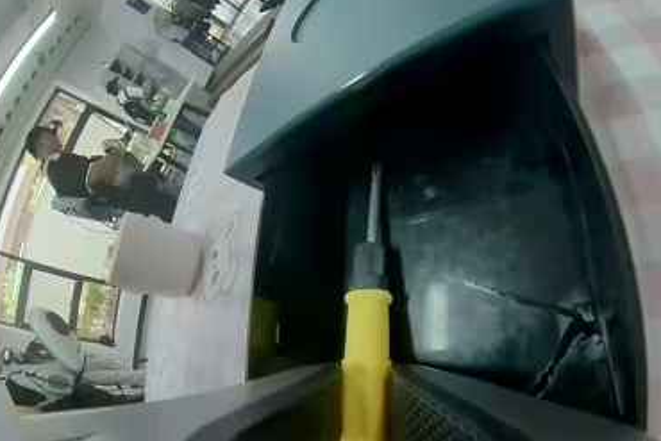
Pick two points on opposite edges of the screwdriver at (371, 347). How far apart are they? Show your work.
Actual span ~ 1.7 cm
Opposite edges: (344, 347), (387, 347)
Span in pixels = 387 - 344 = 43 px
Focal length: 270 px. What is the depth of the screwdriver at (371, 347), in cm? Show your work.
Depth = focal length * actual span / span in pixels = 270 * 1.7 / 43 = 10.7 cm
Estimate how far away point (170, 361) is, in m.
0.285
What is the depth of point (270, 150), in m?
0.109
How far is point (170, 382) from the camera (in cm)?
27.3
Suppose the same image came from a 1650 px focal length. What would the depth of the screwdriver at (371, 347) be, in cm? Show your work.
Depth = focal length * actual span / span in pixels = 1650 * 1.7 / 43 = 65.2 cm
